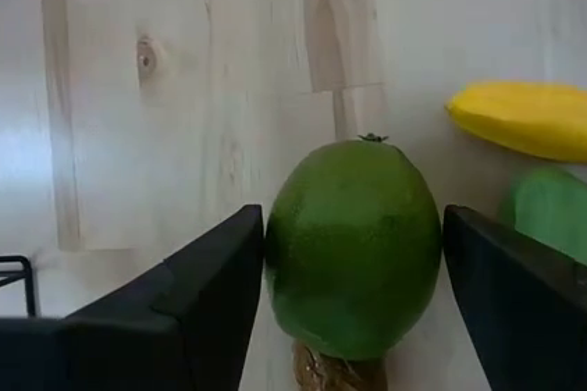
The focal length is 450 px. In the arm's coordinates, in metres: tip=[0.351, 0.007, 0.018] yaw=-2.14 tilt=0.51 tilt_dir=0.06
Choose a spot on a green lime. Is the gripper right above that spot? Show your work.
Green lime: at (354, 248)
Where the gripper would land: (355, 223)
Offset right in the image: about 0.003 m
Offset up in the image: about -0.004 m
Image right, in the arm's axes = (cos(yaw), sin(yaw)) = (cos(-2.14), sin(-2.14)) = (-0.539, -0.842)
Image up, in the arm's axes = (-sin(yaw), cos(yaw)) = (0.842, -0.539)
Move = offset right * image right + offset up * image up = 0.003 * (-0.539, -0.842) + (-0.004) * (0.842, -0.539) = (-0.005, 0.000) m
New position = tip + move = (0.351, 0.007) + (-0.005, 0.000) = (0.346, 0.007) m
Distance to move = sqrt((-0.005)^2 + 0.000^2) = 0.005 m
Lined up (within 0.02 m)? 0.005 < 0.02, so yes
